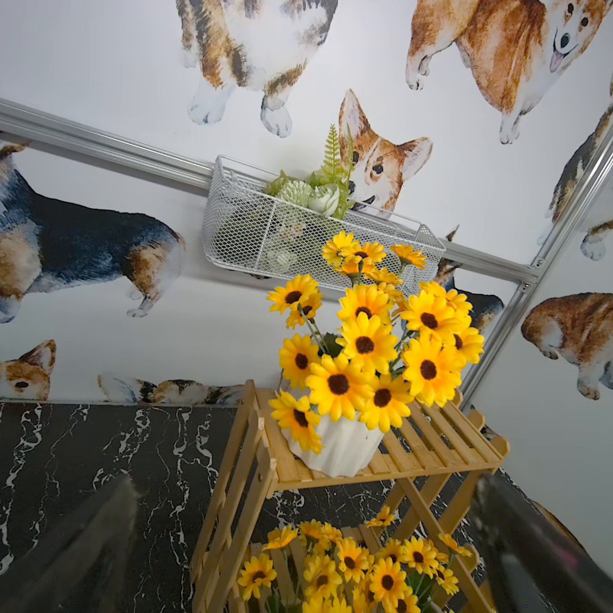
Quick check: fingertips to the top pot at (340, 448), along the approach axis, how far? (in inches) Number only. 5.1
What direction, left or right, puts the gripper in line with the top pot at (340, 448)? right
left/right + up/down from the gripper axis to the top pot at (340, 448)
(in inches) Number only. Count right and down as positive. 1.1, 5.2
